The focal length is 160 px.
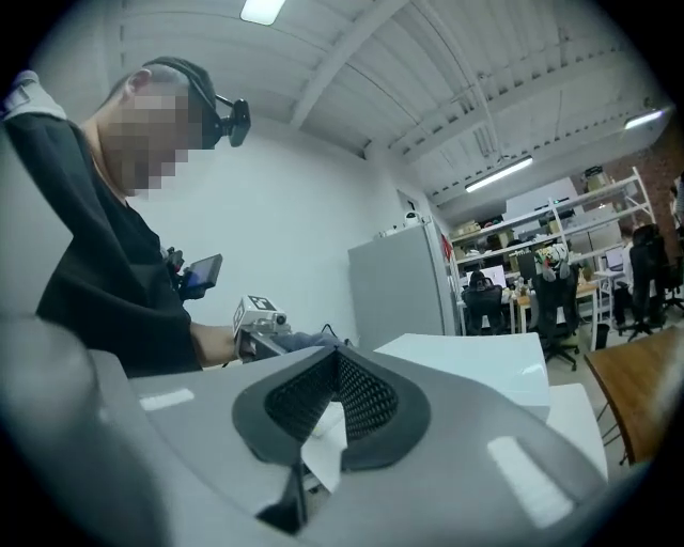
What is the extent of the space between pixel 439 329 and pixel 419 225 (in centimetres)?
49.0

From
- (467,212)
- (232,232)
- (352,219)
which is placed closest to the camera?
(232,232)

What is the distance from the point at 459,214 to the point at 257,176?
11.209 ft

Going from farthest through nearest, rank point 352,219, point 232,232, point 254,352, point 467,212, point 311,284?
point 467,212
point 352,219
point 311,284
point 232,232
point 254,352

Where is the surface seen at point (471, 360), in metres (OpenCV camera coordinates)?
(0.282, 0.193, 0.264)

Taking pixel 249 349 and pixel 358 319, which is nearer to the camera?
pixel 249 349

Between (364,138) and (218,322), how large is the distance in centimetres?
206.7

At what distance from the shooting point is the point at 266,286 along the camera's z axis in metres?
0.786

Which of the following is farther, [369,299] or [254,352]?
[369,299]

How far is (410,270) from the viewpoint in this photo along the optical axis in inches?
29.10

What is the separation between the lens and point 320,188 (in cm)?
113.5

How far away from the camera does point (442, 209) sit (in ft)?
9.334

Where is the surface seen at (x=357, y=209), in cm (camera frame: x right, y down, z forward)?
(14.4, -52.3, 132.8)

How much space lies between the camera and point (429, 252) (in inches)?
26.71

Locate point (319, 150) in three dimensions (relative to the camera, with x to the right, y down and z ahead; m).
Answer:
(-0.190, -1.065, 1.223)

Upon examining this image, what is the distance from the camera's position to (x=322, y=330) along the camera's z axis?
91.0cm

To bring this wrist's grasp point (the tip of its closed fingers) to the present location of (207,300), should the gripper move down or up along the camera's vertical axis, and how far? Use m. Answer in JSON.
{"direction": "down", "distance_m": 0.082}

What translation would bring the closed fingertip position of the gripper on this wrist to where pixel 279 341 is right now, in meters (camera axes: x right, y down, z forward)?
(-0.089, 0.057, 0.127)

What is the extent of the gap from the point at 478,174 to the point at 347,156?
2.480 m

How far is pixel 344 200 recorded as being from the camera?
1.263m

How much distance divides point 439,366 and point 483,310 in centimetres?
190.8

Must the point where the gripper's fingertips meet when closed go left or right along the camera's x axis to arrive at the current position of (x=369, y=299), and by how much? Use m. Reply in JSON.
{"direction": "right", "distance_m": 0.168}

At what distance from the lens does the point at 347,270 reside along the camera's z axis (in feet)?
3.689

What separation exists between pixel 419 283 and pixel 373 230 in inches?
31.90

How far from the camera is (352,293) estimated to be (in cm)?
110.2

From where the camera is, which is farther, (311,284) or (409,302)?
(311,284)

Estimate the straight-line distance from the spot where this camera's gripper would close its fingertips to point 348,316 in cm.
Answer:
97.4
